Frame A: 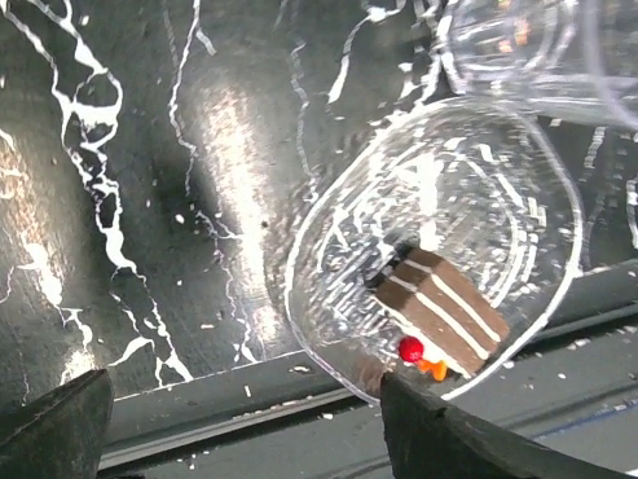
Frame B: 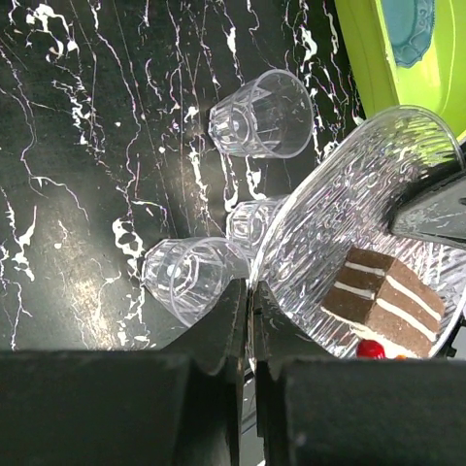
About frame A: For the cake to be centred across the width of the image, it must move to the left.
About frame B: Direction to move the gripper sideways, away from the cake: left.
